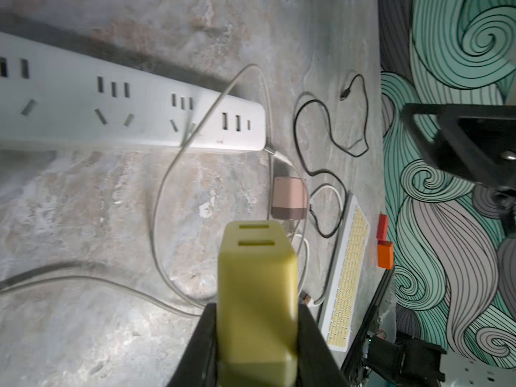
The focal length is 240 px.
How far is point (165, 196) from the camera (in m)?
0.18
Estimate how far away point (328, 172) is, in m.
0.37
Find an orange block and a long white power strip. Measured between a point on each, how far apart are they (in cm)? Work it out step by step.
Orange block: pixel (384, 246), depth ≈ 58.3 cm
Long white power strip: pixel (12, 92), depth ≈ 10.1 cm
Gap in the image plane ≈ 46.8 cm
Depth gap = 58.3 - 10.1 = 48.2 cm
Distance = sqrt(gap in the image plane^2 + depth gap^2) = sqrt(46.8^2 + 48.2^2) = 67.2 cm
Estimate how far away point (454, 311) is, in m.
0.67
